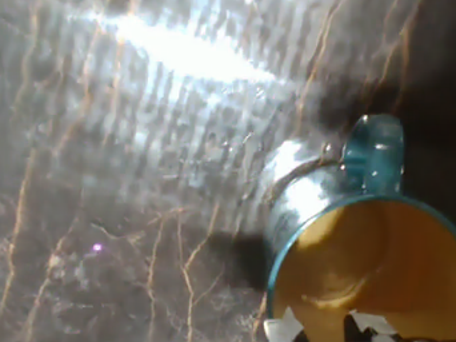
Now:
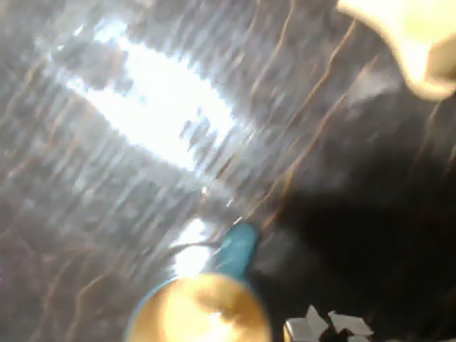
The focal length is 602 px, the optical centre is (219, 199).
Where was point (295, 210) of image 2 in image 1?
[424, 83]
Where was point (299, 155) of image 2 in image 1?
[412, 6]
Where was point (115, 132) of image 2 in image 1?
[160, 62]
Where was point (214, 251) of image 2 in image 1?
[336, 171]
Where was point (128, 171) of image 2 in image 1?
[194, 104]
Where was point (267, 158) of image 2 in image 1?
[369, 25]
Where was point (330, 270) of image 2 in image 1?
out of view
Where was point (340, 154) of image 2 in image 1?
out of view
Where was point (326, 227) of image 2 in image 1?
out of view
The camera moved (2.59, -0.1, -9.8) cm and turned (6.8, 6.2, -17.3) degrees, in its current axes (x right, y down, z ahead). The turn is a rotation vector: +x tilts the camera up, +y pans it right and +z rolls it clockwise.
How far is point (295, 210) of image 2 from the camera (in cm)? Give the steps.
Same point in image 1: (424, 83)
Lens distortion: small
With the camera's turn undone = (424, 83) rotated by (-6.8, -6.2, 17.3) degrees = (366, 211)
Parallax in x = 366 - 295 = 71 px
Pixels from centre = 366 - 219 = 147 px
Depth = (focal length × move right - pixels from centre × move ahead) / parallax = (602 × 2.59 - 147 × (-9.8)) / 71 = (1559.18 - (-1440.6)) / 71 = 2999.78 / 71 = 42.3 cm
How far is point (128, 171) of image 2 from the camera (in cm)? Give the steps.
Same point in image 1: (194, 104)
Lens distortion: small
With the camera's turn undone = (194, 104) rotated by (-6.8, -6.2, 17.3) degrees = (149, 162)
Parallax in x = 149 - 128 = 21 px
Pixels from centre = 149 - 219 = -70 px
Depth = (focal length × move right - pixels from centre × move ahead) / parallax = (602 × 2.59 - (-70) × (-9.8)) / 21 = (1559.18 - 686) / 21 = 873.18 / 21 = 41.6 cm
